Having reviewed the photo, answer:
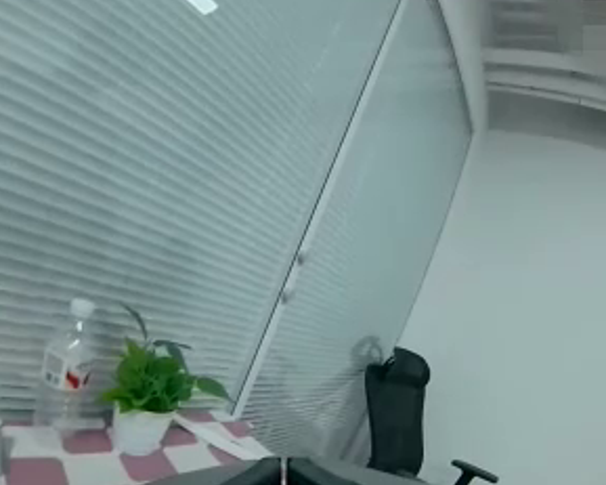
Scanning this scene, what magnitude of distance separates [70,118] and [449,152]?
5.618ft

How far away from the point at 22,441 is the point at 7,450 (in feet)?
0.097

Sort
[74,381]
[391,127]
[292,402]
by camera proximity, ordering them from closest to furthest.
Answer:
[74,381] < [292,402] < [391,127]

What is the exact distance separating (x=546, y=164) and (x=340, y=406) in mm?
1871

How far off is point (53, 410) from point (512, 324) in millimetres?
1903

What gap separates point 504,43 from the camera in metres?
1.843

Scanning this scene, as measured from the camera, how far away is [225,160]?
0.611 meters

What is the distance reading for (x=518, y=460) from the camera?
3.999 ft

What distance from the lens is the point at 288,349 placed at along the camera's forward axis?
0.901 m

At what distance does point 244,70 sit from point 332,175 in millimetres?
359

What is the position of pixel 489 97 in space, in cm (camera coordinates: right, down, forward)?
(129.9, -105.2, 204.4)

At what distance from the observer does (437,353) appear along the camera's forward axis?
62.95 inches

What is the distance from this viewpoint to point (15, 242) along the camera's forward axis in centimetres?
35.6

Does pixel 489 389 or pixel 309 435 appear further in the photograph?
pixel 489 389

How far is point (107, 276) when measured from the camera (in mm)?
473

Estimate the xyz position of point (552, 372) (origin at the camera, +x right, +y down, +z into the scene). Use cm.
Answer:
(131.3, 61.5, 132.5)

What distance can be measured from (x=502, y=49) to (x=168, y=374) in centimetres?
241.7

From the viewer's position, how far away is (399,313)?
1.589 m

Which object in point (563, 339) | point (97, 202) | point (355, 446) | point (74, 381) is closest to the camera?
point (74, 381)

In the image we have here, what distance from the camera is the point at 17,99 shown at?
12.82 inches

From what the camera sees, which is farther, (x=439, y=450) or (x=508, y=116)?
(x=508, y=116)

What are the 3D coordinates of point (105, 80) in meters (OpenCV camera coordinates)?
(-0.286, -0.254, 0.414)

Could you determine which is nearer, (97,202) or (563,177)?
(97,202)
